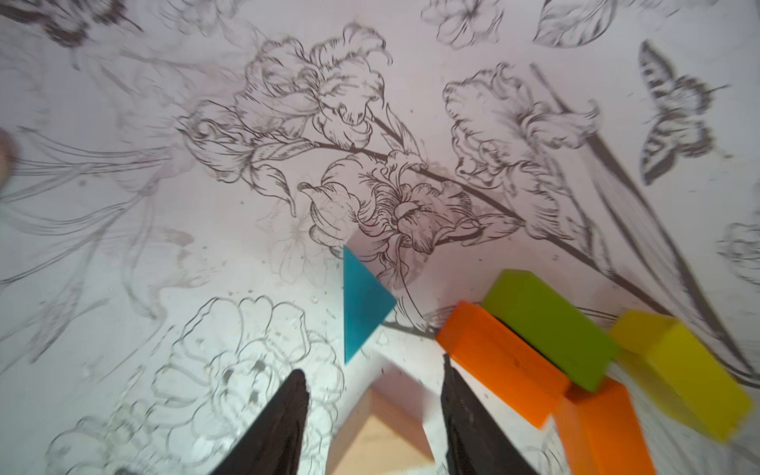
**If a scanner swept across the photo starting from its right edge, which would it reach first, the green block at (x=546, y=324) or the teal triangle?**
The green block.

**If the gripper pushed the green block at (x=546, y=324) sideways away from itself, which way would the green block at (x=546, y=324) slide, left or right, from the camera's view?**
Right.

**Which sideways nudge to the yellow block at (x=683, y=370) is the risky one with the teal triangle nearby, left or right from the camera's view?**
Left.

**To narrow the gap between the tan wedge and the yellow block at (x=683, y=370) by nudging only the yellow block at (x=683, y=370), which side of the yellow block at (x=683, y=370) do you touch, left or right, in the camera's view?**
Right.

